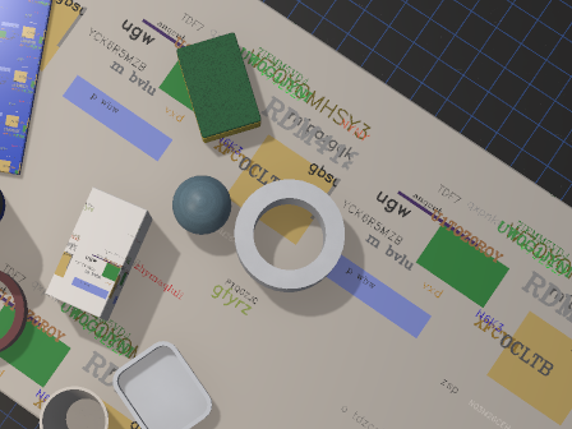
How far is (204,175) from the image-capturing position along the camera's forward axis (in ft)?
4.369

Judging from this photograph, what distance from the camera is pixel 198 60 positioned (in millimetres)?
1350

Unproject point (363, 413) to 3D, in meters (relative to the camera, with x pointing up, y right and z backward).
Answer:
(-0.212, 0.082, -1.339)

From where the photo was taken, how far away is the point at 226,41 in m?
1.354

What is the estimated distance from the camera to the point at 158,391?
1332mm

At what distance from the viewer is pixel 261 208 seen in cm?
131.7

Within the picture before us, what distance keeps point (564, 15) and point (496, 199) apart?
76.2 cm

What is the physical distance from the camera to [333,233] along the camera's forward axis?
1.316 metres

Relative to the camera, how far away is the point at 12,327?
131.6 cm

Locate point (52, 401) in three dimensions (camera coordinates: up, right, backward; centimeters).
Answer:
(-18.8, -23.4, -124.7)

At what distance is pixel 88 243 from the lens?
50.40 inches

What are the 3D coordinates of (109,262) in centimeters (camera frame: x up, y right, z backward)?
(-4.9, -18.1, -127.8)

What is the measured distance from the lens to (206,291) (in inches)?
53.20
